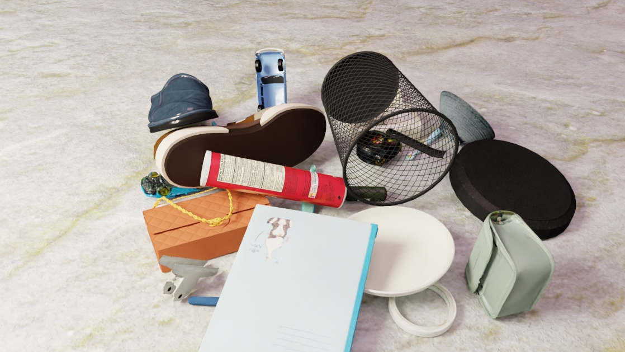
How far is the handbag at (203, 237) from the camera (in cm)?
75.7
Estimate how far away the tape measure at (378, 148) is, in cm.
94.6
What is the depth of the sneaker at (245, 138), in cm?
85.2
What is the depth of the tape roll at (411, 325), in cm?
70.3
